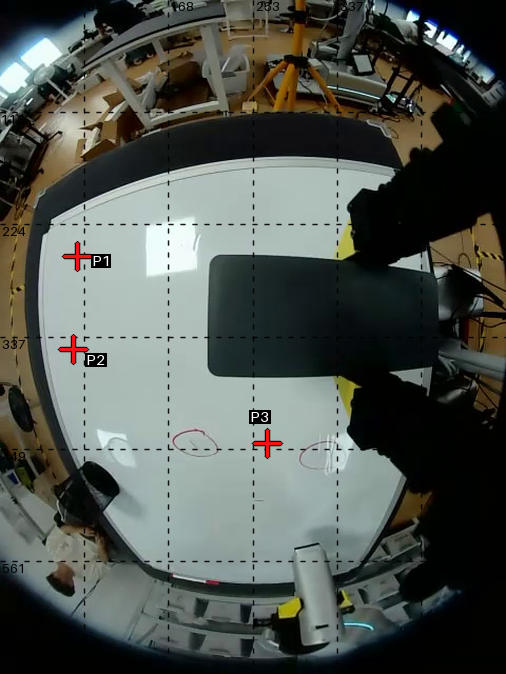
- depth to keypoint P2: 241 mm
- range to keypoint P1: 233 mm
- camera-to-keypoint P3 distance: 237 mm
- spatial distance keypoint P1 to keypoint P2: 134 mm
